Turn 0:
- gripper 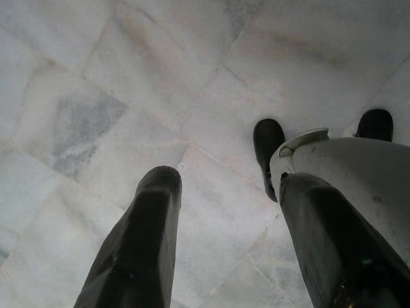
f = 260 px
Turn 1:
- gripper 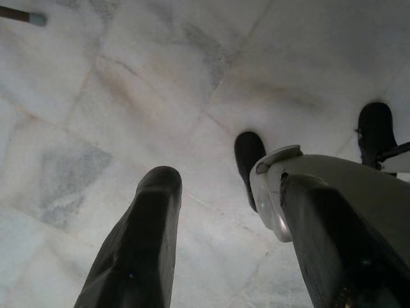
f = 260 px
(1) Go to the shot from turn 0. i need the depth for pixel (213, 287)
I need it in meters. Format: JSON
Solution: {"result_m": 0.701}
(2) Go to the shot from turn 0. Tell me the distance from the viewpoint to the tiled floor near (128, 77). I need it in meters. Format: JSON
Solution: {"result_m": 0.642}
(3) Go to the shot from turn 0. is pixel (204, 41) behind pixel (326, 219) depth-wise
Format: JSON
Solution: {"result": true}
